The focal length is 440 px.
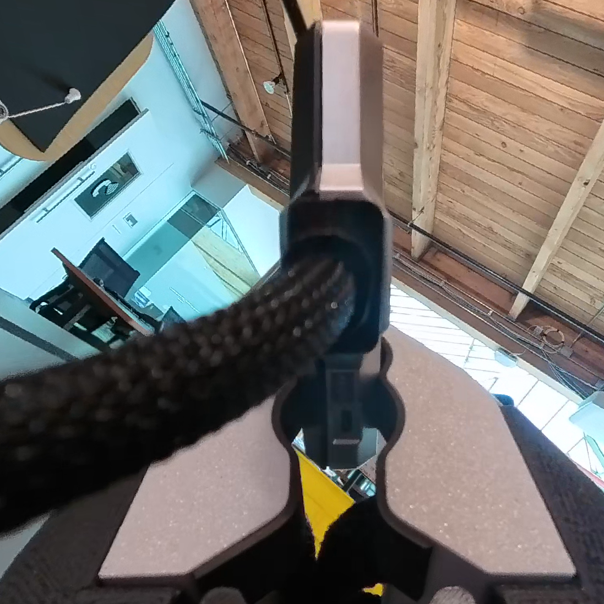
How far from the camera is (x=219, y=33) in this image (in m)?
4.872

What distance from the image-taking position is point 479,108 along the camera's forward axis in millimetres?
3358

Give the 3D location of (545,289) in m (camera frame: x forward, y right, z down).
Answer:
(4.128, 2.368, -0.087)

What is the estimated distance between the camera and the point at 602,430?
347.2cm

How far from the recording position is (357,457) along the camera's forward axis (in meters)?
0.104

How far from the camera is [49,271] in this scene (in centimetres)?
528.9

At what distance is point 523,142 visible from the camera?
10.658 ft

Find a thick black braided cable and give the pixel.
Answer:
(99, 407)

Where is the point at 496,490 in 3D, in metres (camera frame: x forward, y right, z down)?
(0.068, 0.033, 0.032)

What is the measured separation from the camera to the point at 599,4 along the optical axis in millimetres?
2369

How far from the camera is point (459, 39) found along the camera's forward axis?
3.118 metres
